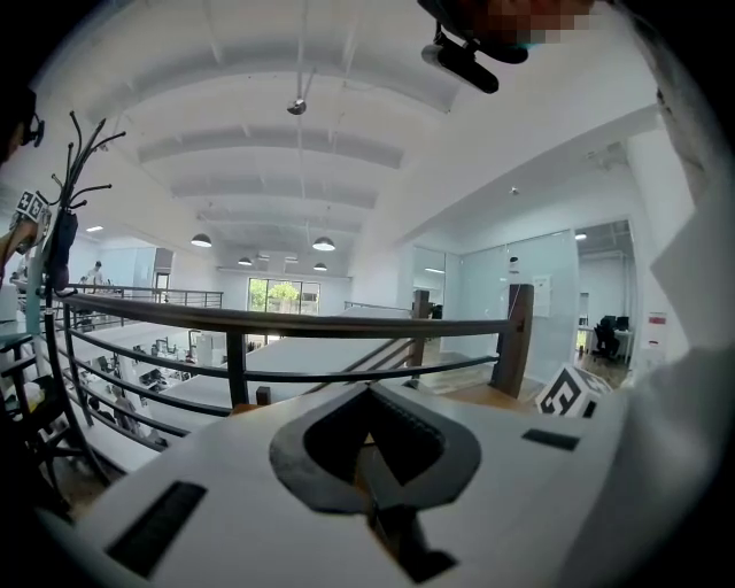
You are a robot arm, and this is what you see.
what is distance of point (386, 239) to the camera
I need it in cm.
Point (386, 239) sits about 348.6 centimetres away.

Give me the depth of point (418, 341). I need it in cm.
241.9 centimetres from the camera.

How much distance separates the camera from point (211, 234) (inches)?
About 196.6 inches.

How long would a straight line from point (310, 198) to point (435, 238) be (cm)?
Approximately 317.6 centimetres.

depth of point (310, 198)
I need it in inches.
Somewhere near 153.9 inches.

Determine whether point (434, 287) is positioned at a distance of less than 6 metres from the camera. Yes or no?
Yes.

